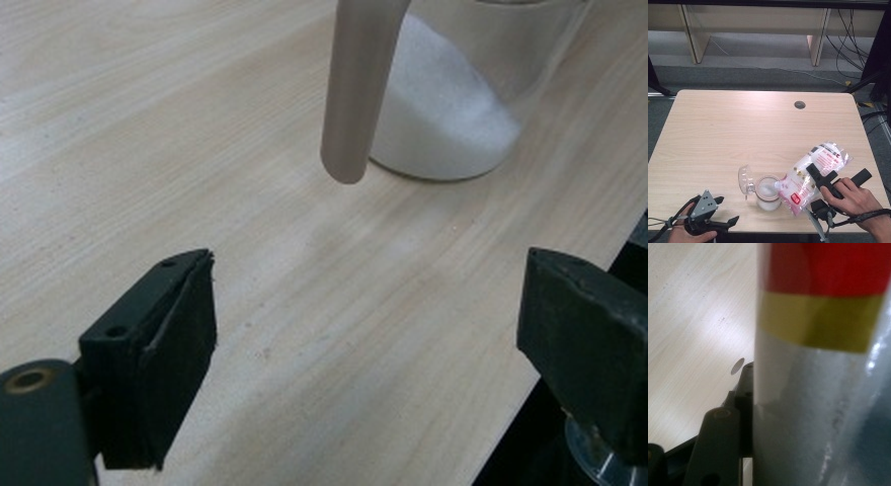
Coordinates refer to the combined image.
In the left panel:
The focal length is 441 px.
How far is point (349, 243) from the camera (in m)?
0.160
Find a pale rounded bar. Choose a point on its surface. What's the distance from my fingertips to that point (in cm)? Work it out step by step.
Where the fingertips would meet: at (371, 272), depth ≈ 11.4 cm
Pale rounded bar: at (357, 85), depth ≈ 12.0 cm
Forward = object depth - fingertip depth = 12.0 - 11.4 = 0.6 cm
Right of the fingertips ≈ -0.3 cm
Down from the fingertips ≈ -5.0 cm
Total distance = √(forward² + right² + down²) = √(0.6² + (-0.3)² + (-5.0)²) = 5.0 cm
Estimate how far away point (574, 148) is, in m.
0.200
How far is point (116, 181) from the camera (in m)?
0.168
